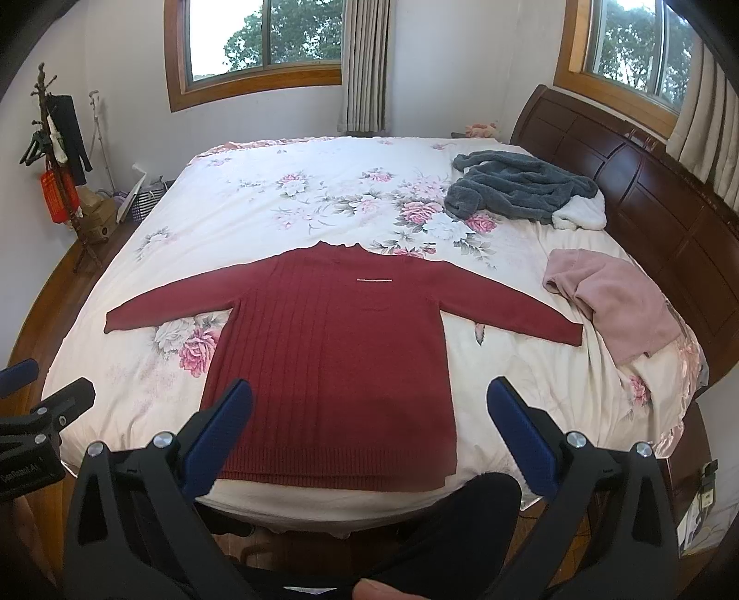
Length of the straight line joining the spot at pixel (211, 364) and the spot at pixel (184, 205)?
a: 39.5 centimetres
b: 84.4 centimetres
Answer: b
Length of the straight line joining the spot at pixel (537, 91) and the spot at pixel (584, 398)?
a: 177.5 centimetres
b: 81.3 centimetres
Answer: a
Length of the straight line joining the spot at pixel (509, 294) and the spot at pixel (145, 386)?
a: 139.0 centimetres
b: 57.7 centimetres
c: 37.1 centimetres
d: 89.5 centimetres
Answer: d
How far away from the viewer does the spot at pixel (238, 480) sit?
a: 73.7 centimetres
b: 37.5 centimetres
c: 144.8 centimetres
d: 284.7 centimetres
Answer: b
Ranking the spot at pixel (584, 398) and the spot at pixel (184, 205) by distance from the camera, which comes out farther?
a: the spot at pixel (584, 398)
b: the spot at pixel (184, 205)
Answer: b
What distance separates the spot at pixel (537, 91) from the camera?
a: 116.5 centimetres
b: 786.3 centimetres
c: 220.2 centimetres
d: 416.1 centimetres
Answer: a
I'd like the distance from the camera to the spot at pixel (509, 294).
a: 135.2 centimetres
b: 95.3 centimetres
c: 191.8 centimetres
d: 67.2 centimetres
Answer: d
